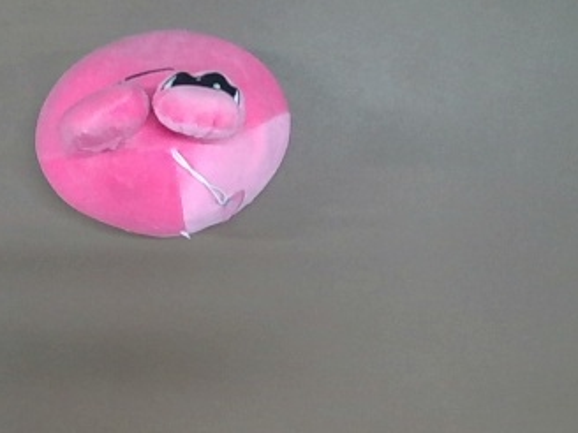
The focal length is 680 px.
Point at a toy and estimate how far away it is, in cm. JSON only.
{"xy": [168, 132], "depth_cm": 43.3}
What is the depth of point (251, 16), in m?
0.560
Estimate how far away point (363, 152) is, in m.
0.577
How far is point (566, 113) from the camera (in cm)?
56.4
